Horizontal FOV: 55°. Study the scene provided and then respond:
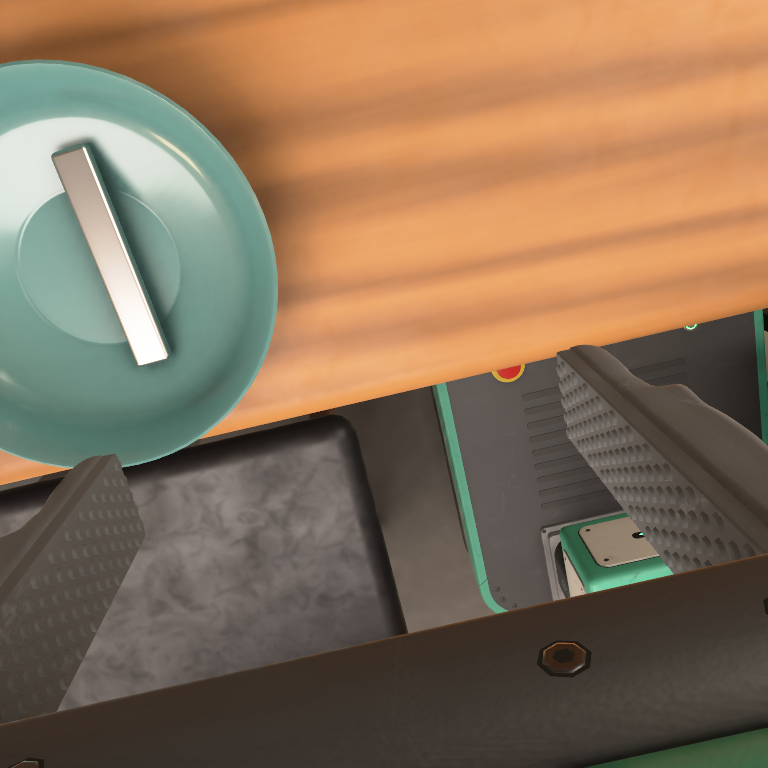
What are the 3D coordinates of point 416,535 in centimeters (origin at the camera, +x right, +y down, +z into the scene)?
(6.1, 28.5, 138.5)

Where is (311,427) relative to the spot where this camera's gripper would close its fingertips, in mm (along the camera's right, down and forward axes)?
(-70, 32, 623)

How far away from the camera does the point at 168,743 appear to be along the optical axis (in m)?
0.07

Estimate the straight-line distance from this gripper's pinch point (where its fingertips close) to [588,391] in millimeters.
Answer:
62

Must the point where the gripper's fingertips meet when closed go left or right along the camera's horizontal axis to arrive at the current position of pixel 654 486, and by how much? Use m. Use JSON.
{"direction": "right", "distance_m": 0.056}

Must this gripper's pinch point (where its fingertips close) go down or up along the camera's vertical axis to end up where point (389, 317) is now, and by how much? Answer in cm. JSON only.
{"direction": "up", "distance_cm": 5.8}

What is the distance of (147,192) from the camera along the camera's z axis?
0.43 metres

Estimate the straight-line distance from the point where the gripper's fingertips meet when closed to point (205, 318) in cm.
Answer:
28.5

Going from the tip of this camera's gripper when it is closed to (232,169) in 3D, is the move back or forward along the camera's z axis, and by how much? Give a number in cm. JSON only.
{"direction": "forward", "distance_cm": 19.7}

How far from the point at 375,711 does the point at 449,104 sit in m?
0.41

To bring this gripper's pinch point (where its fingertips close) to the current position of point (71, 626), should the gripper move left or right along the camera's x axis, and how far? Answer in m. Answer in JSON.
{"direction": "left", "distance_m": 0.050}

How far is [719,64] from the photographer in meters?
0.43

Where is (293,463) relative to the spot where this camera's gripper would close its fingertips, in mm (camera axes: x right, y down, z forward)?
(-90, 72, 623)

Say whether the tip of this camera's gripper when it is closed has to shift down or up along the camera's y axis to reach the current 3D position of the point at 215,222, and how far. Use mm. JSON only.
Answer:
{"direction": "up", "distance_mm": 109}

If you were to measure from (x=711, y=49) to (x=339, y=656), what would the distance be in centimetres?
46.0

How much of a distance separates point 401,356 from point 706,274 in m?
0.20

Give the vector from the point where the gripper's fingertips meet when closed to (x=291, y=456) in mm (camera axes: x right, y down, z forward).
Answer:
(-92, 64, 620)

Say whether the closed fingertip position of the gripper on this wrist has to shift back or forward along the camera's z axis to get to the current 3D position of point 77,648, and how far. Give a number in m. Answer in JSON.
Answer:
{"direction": "back", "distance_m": 0.043}

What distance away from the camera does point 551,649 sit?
6.7 cm

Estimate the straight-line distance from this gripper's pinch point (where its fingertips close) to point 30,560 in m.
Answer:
0.08
